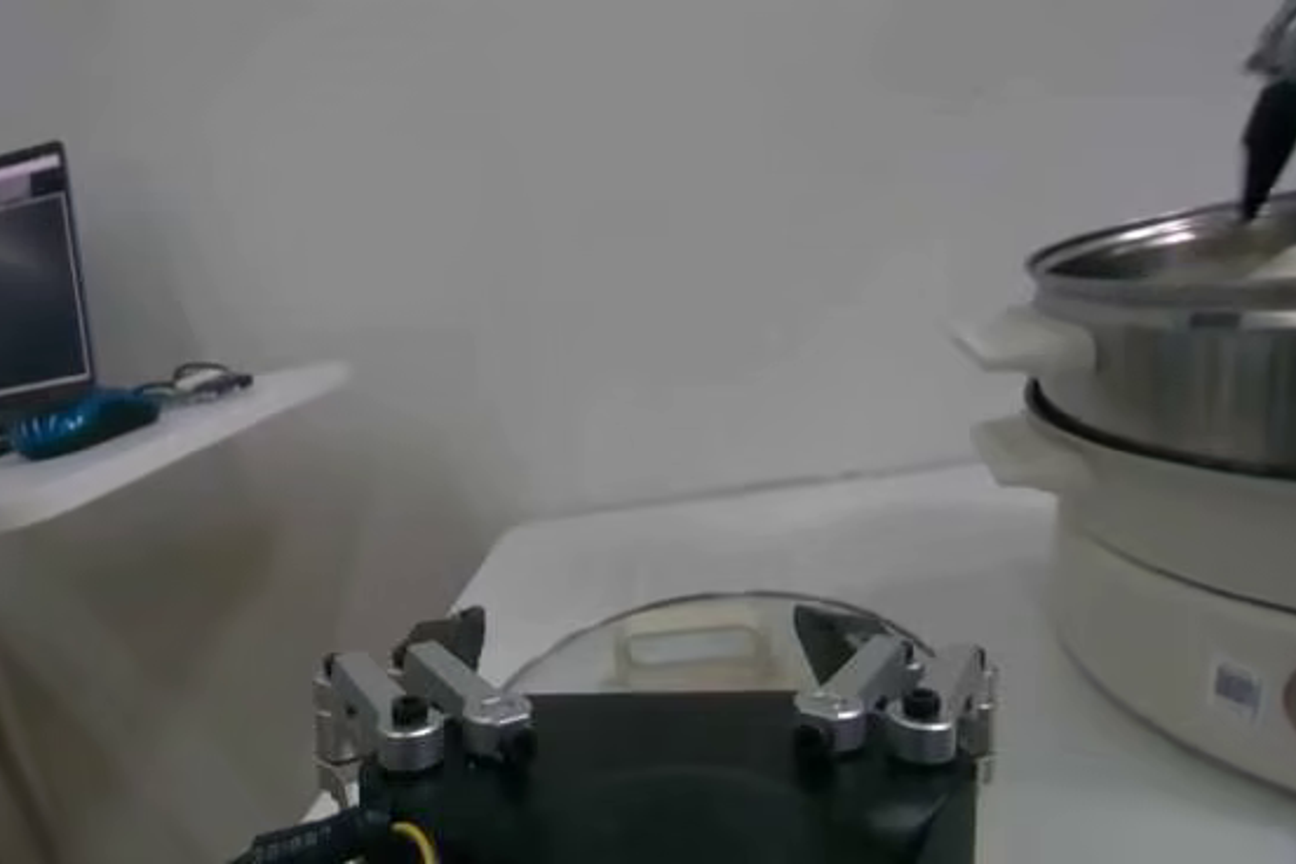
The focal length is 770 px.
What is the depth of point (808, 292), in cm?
70.7
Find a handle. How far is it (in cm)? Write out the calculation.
Position in the image: (1029, 343)
Edges: (956, 341), (1092, 341)
Apparent span = 1092 - 956 = 136 px
Actual span ≈ 6.0 cm
Depth = focal length * actual span / apparent span = 770 * 6.0 / 136 = 34.0 cm
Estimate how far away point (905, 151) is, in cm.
65.8
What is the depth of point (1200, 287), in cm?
28.4
